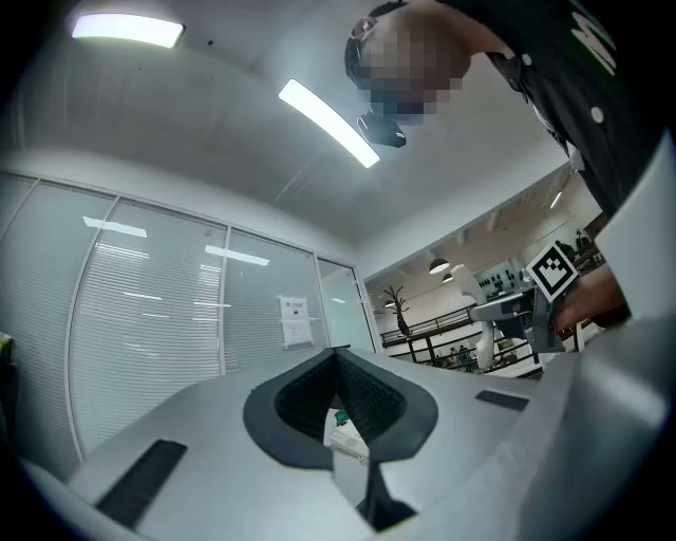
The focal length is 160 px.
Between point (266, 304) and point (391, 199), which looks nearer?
point (266, 304)

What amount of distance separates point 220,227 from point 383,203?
2.568 metres

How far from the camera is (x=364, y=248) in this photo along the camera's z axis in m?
2.799

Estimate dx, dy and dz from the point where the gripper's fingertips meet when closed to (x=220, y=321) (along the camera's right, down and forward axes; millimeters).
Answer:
(-829, 305, 851)

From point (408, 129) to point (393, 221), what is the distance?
1.412m

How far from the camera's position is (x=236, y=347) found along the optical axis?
97.5cm

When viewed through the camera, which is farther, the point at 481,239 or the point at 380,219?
the point at 481,239

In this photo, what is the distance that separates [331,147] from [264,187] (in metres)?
1.026

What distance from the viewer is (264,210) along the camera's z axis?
1.629 metres

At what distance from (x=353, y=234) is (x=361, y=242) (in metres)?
0.272

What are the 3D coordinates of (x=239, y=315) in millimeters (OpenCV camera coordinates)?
(-735, 336, 1083)

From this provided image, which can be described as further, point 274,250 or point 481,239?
point 481,239

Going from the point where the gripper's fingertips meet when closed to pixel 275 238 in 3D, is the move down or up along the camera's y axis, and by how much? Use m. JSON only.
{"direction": "up", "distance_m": 0.399}

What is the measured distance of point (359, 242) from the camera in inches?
114.19

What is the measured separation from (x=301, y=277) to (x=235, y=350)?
94.8 centimetres

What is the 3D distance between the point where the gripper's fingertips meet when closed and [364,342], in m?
2.270

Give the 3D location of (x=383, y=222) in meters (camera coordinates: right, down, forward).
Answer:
(0.827, -0.846, 2.630)

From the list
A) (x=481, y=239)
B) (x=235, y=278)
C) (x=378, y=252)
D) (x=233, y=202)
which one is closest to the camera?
(x=235, y=278)

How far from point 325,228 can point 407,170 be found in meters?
1.677

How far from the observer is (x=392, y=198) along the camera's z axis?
262.2 centimetres

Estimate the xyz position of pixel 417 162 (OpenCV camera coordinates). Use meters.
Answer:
(1.307, -1.750, 2.100)

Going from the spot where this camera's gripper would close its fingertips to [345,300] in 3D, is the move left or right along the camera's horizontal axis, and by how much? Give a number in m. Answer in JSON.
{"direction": "right", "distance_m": 0.128}

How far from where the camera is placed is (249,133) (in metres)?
1.427

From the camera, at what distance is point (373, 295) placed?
14.215ft

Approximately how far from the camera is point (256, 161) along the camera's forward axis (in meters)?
1.750

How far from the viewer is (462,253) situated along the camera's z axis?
13.218 feet

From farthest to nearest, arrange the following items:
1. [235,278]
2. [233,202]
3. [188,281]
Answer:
[233,202] → [235,278] → [188,281]
